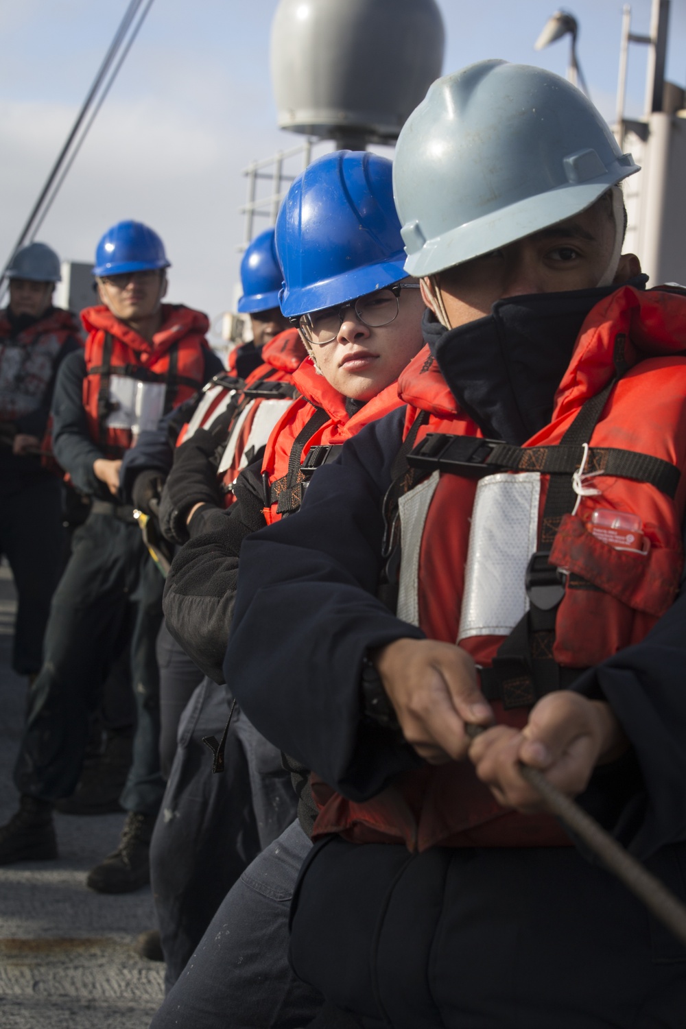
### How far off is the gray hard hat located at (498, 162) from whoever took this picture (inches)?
65 in

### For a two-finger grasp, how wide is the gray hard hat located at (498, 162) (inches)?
8 in

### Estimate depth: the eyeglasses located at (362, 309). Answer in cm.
215 cm

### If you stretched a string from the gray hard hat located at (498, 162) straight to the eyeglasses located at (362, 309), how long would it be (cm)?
52 cm

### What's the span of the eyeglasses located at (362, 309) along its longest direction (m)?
0.15 m

